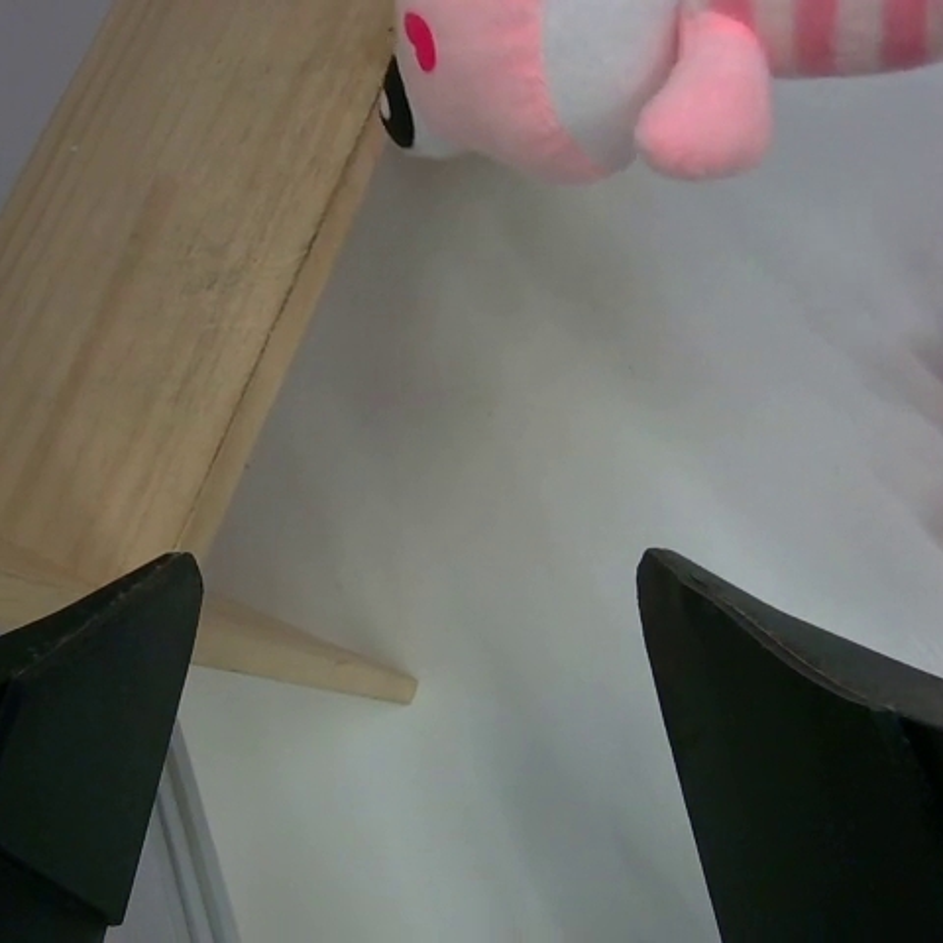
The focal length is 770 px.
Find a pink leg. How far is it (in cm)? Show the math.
Pixel: (704, 128)
Edges: (666, 81), (770, 127)
Apparent size = √((770 - 666)² + (127 - 81)²) = 114 px
Real size ≈ 2.7 cm
Depth = focal length · real size / apparent size = 770 · 2.7 / 114 = 18.2 cm
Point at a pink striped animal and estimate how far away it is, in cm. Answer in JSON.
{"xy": [564, 89], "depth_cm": 19.5}
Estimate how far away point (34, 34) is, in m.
0.635
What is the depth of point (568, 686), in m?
0.393
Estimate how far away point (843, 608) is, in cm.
35.1
